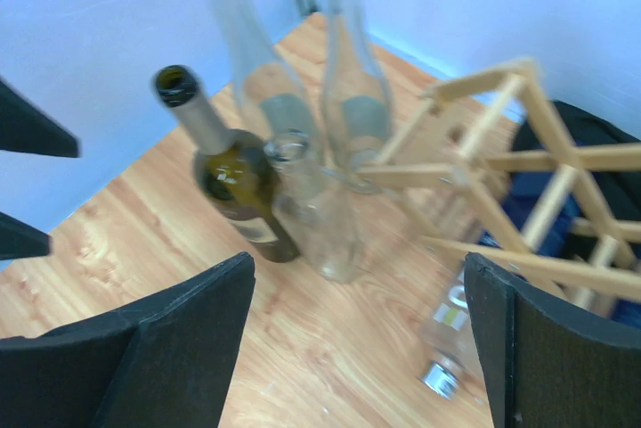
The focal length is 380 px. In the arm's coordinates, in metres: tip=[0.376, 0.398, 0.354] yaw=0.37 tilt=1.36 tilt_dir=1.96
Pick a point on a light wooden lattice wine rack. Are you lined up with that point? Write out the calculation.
Light wooden lattice wine rack: at (605, 159)
Going straight down, the gripper lands at: (382, 365)
Gap right in the picture ≈ 0.197 m
Gap up in the picture ≈ 0.142 m
Picture right, in the arm's axes = (cos(yaw), sin(yaw)) = (cos(0.37), sin(0.37)) = (0.932, 0.362)
Picture up, in the arm's axes = (-sin(yaw), cos(yaw)) = (-0.362, 0.932)
Move = gap right × picture right + gap up × picture up = 0.197 × (0.932, 0.362) + 0.142 × (-0.362, 0.932) = (0.132, 0.204) m
Target = tip + move = (0.376, 0.398) + (0.132, 0.204) = (0.508, 0.602) m
Length of the move = √(0.132² + 0.204²) = 0.243 m
Lined up (within 0.02 m)? 0.243 ≥ 0.02, so no
